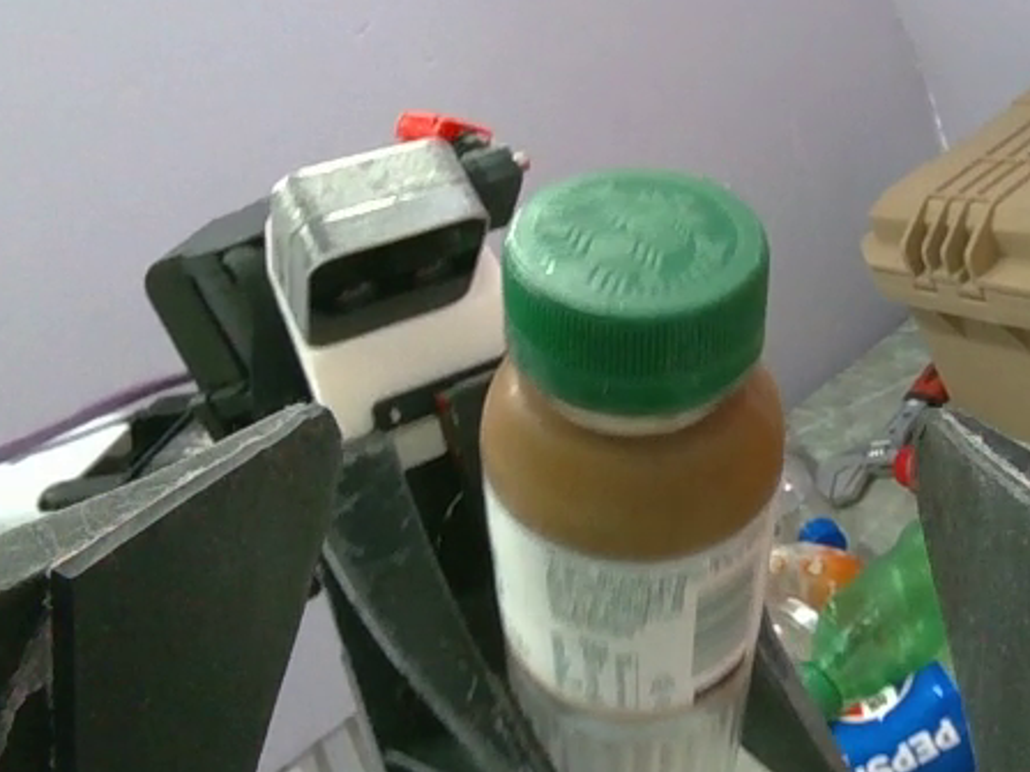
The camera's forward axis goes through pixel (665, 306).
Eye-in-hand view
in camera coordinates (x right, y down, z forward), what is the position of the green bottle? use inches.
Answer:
4.8, 7.0, 22.1
